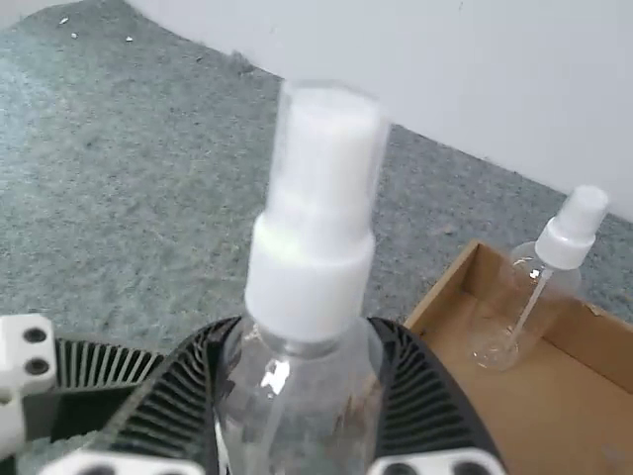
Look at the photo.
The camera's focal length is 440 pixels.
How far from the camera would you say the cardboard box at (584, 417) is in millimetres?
289 millimeters

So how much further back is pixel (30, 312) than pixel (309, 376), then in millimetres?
216 millimeters

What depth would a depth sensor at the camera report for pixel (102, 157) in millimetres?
425 millimeters

